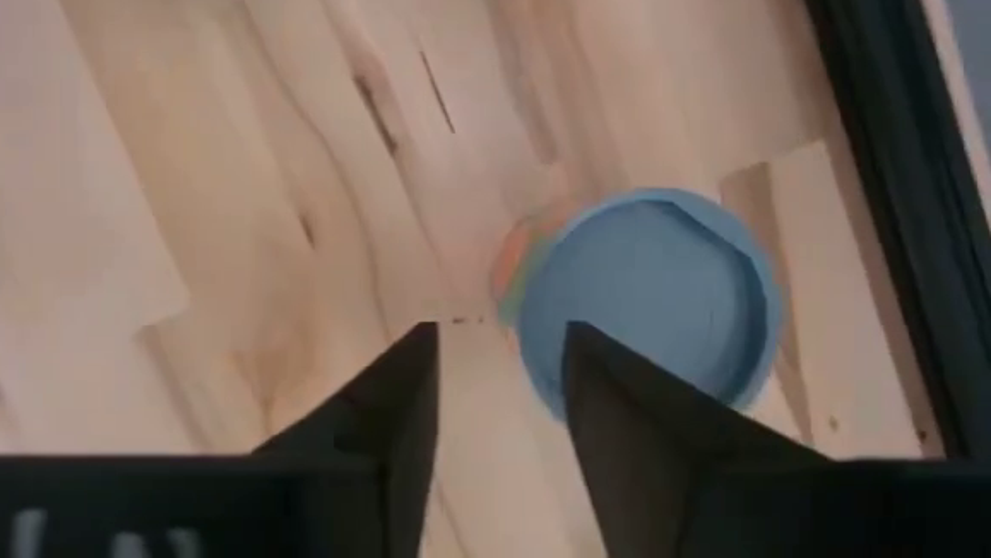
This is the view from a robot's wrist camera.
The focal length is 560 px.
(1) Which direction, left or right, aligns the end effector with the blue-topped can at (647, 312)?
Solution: right
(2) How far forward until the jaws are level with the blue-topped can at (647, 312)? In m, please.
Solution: roughly 0.027 metres
